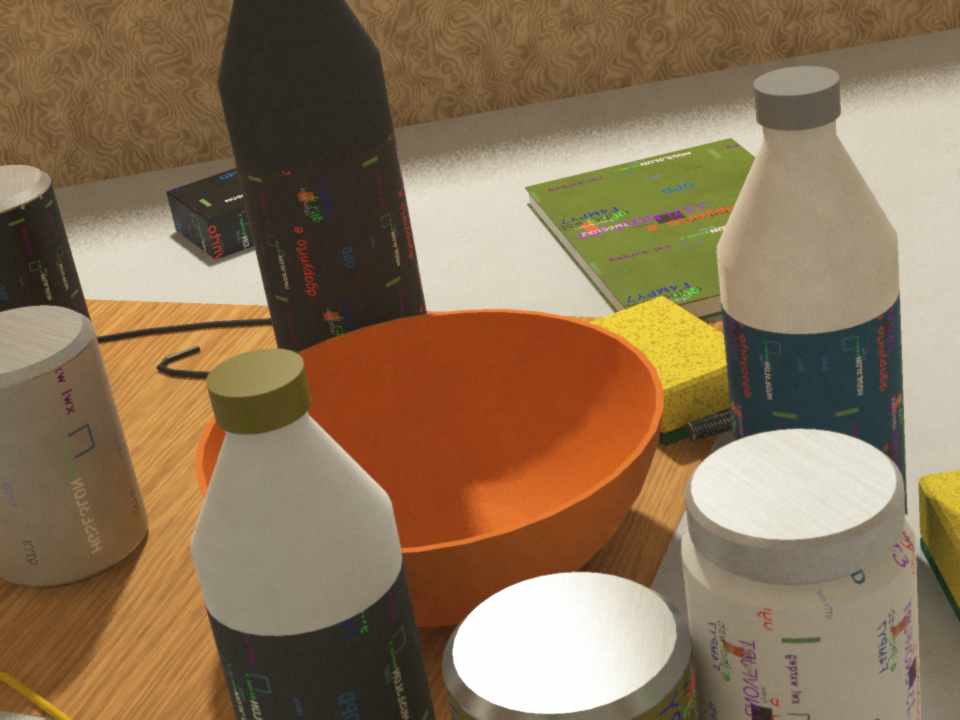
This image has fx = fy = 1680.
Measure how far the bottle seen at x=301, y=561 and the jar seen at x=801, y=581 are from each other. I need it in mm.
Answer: Around 150 mm, point to point.
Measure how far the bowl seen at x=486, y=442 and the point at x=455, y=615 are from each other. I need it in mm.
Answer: Around 144 mm, point to point.
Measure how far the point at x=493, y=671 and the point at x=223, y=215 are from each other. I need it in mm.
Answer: Around 623 mm, point to point.
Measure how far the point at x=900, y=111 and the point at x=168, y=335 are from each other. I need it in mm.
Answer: Around 505 mm, point to point.
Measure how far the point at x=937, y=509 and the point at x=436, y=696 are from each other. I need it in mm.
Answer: Around 208 mm, point to point.
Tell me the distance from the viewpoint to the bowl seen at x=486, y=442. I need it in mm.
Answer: Maybe 780 mm.
